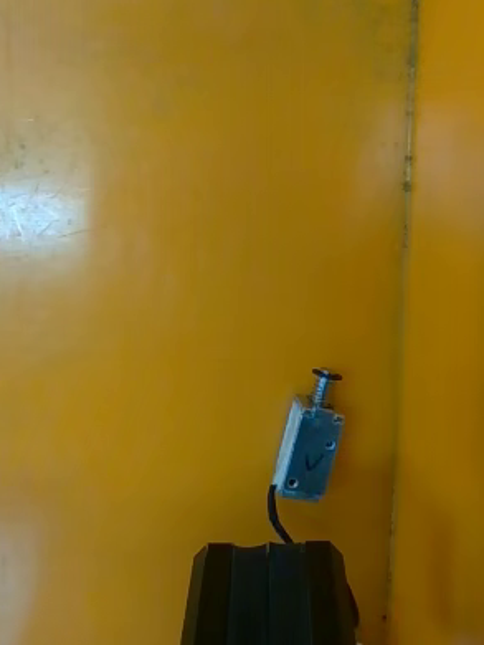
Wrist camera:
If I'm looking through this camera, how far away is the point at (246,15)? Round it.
14cm

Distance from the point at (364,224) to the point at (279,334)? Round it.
3cm

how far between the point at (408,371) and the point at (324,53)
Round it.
8cm

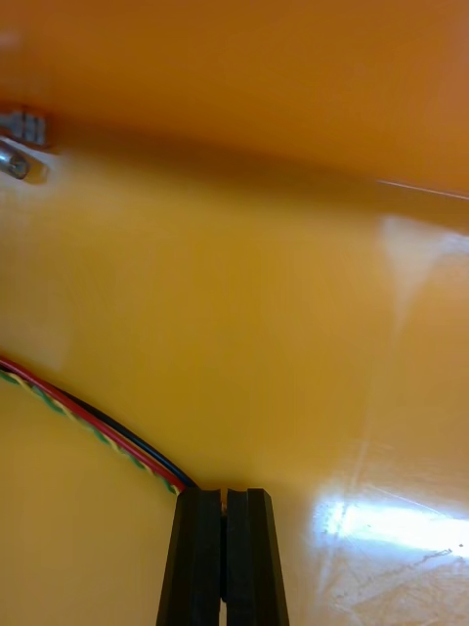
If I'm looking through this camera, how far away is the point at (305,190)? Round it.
9cm

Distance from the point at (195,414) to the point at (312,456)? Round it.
3cm

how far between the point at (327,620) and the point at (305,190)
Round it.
12cm

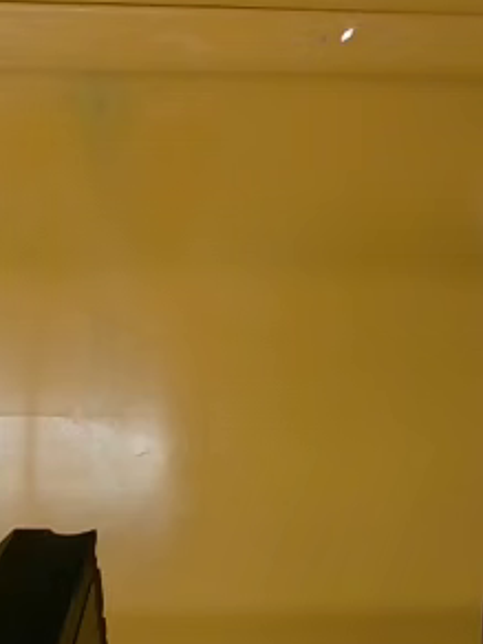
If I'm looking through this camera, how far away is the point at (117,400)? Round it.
31cm

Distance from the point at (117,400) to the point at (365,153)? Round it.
12cm

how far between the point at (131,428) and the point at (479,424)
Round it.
12cm

